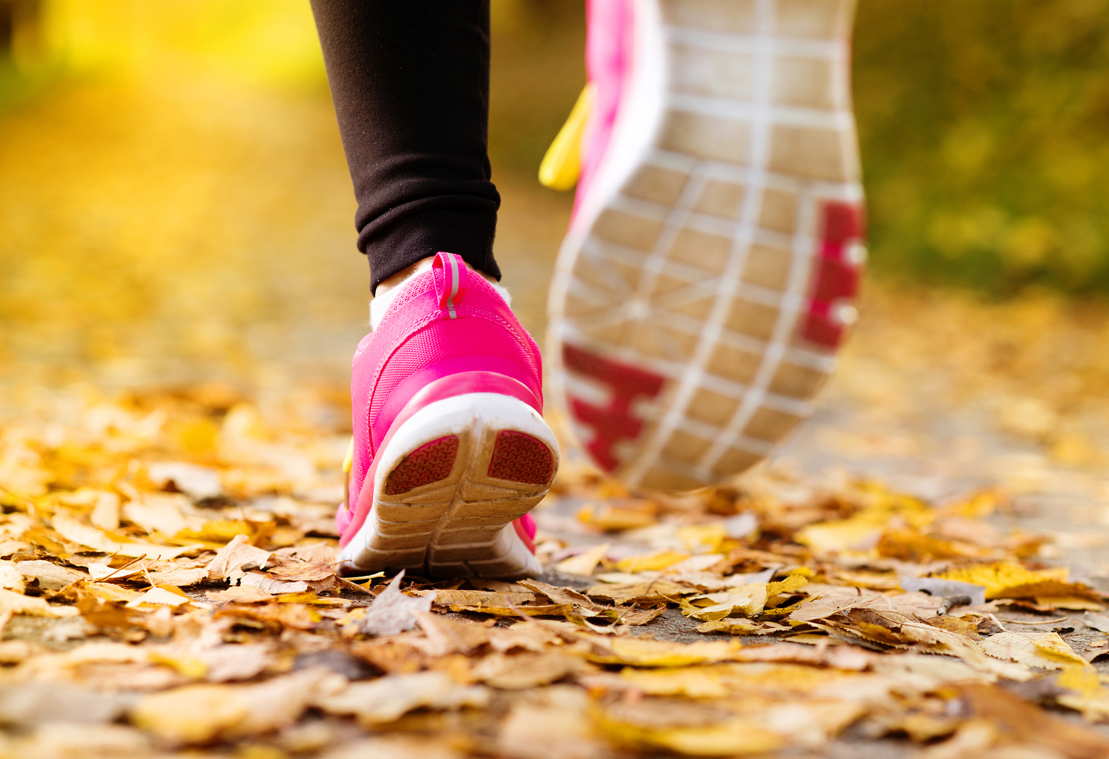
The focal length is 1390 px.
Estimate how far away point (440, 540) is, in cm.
59.8
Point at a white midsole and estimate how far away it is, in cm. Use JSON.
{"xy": [441, 425], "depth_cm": 54.3}
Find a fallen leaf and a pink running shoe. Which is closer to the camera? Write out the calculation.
Fallen leaf: pixel (401, 696), depth ≈ 47.4 cm
Pink running shoe: pixel (447, 434), depth ≈ 54.4 cm
Depths: 47.4 < 54.4
Closer: fallen leaf
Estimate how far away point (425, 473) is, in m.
0.550
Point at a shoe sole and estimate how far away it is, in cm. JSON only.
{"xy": [457, 490], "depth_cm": 56.3}
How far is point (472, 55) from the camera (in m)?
0.599
